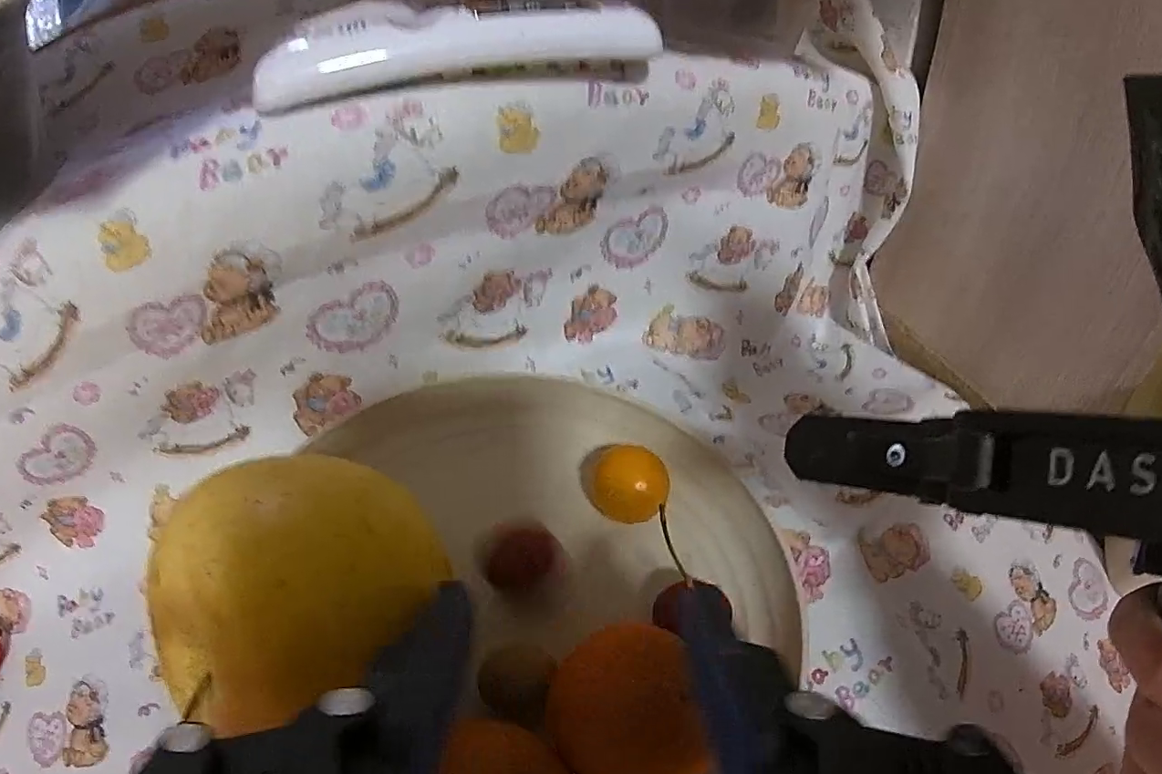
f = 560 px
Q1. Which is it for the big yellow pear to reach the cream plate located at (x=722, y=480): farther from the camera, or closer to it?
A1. Farther.

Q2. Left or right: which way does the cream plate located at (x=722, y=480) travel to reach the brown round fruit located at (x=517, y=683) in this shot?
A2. Left.

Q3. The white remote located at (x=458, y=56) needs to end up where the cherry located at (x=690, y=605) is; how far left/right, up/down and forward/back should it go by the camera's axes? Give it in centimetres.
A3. 5.9 centimetres right / 15.3 centimetres down / 3.3 centimetres back.

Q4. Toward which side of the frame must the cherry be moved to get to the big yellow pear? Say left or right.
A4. Left.

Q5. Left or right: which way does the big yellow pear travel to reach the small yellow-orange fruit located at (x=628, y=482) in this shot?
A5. Right.

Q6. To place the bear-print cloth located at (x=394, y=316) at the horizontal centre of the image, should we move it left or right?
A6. Right.

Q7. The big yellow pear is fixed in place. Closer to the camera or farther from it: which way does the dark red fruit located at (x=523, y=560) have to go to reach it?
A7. Closer.

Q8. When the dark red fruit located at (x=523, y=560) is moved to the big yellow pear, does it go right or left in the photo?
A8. Left.

